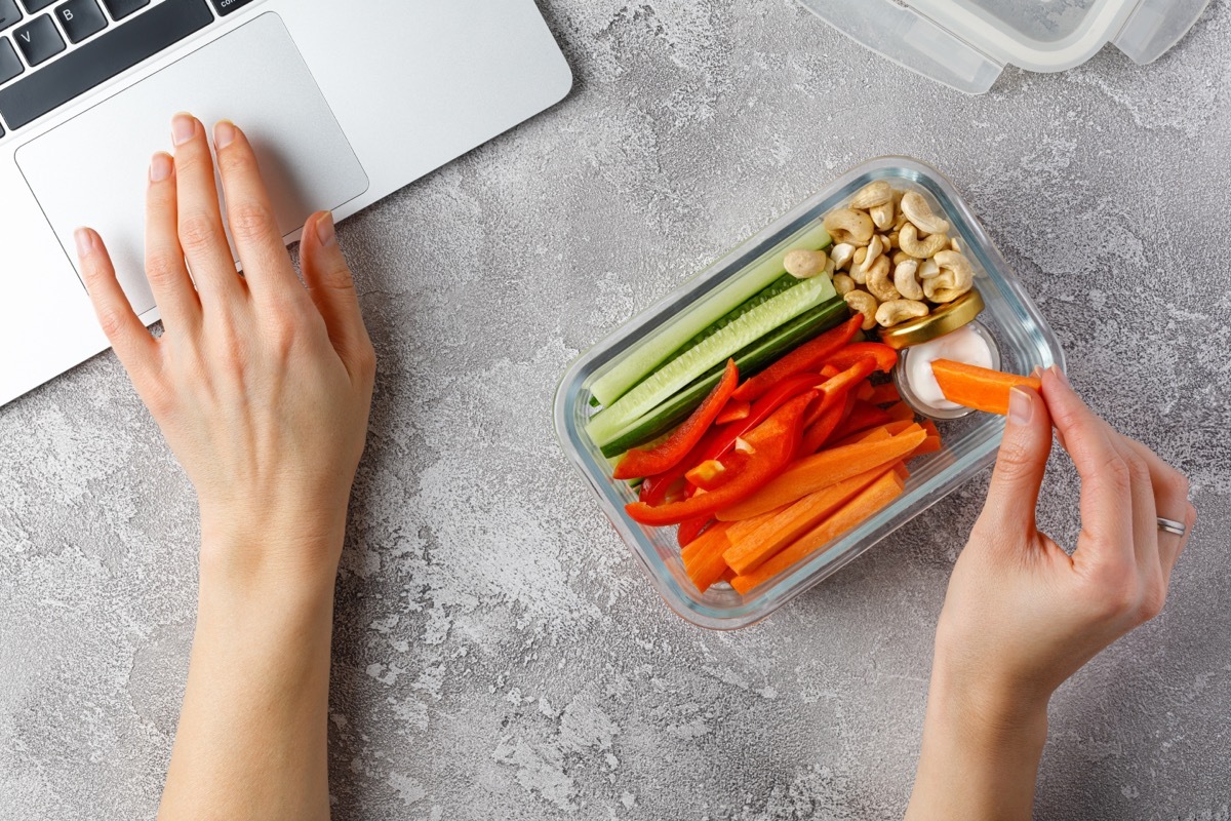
the gold metal lid @ (935,321) camera distance: 44.8 cm
the pile of cashews z-depth: 45.3 cm
estimated depth of the cucumber stick @ (709,356): 45.6 cm
the pile of cashews width estimate: 7.3 cm
Euclidean distance the carrot stick @ (824,473) to the gold metal lid @ (935,321): 7.2 cm
